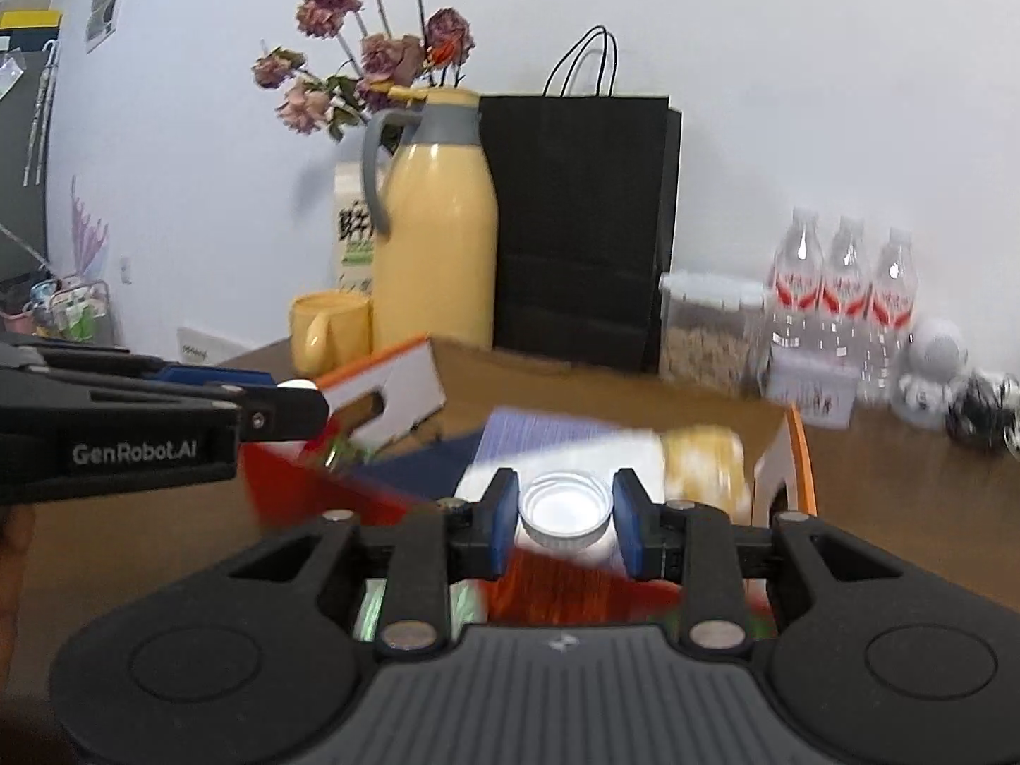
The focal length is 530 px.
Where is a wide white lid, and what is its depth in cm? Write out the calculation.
Position in the image: (719, 291)
Edges: (660, 282), (764, 298)
Size in the image = √((764 − 660)² + (298 − 282)²) = 105 px
Actual size ≈ 11.3 cm
Distance from the camera = focal length × actual size / size in the image = 530 × 11.3 / 105 = 57.0 cm
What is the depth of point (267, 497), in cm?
27.7
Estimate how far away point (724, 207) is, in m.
0.627
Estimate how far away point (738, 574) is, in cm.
7.1
